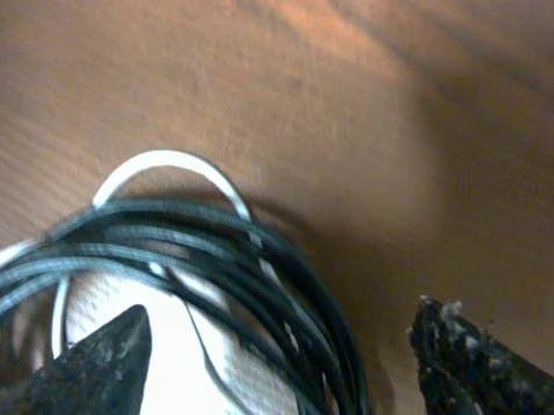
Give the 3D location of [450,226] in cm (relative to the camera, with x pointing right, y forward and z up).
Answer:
(6.3, 13.5, -0.7)

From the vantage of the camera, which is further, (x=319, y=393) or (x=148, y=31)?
(x=148, y=31)

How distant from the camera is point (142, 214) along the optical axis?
0.455ft

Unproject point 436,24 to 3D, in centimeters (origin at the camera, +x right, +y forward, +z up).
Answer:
(6.2, 14.3, 7.0)

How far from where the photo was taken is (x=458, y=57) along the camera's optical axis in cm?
14.1

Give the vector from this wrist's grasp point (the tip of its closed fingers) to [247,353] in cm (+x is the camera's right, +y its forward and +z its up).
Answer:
(-1.0, 3.8, -1.8)

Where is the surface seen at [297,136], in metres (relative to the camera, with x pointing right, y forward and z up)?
(0.008, 0.141, 0.027)

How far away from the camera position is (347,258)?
135 millimetres

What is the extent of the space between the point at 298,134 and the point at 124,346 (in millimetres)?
94

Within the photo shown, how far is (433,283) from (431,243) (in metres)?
0.014

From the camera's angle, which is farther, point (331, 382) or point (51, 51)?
point (51, 51)

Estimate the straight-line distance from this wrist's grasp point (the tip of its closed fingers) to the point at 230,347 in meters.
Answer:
0.045

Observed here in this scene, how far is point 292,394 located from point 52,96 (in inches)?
5.77

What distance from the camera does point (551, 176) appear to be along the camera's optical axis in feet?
0.442

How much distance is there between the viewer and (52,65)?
0.489 feet

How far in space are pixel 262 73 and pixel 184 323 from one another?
9.9 centimetres

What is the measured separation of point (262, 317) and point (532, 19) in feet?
0.495

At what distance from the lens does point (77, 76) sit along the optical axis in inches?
5.82

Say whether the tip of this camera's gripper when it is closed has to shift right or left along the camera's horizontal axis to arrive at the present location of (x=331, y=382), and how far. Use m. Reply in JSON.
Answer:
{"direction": "right", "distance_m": 0.019}

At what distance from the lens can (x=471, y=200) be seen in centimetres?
13.5

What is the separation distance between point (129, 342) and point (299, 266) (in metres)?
0.066

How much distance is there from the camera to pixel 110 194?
142mm

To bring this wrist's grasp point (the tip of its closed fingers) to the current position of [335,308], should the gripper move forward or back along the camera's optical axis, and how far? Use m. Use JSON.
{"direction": "forward", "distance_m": 0.036}

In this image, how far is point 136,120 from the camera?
14.5 centimetres
